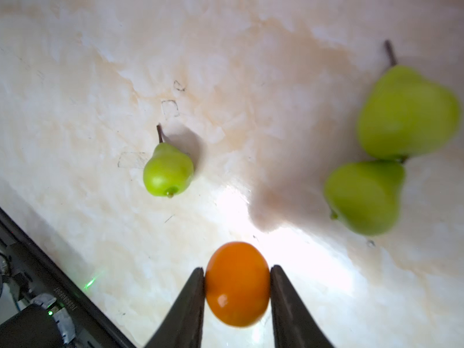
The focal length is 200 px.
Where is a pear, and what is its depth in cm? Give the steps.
Location: (364, 185)
Endpoints: (356, 232), (367, 162)
Span in the image = √((367 − 356)² + (232 − 162)²) = 71 px
Physical span ≈ 2.9 cm
Depth = focal length × physical span ÷ span in the image = 200 × 2.9 ÷ 71 = 8.2 cm
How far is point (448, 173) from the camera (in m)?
0.09
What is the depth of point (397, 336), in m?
0.11
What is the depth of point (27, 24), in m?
0.16
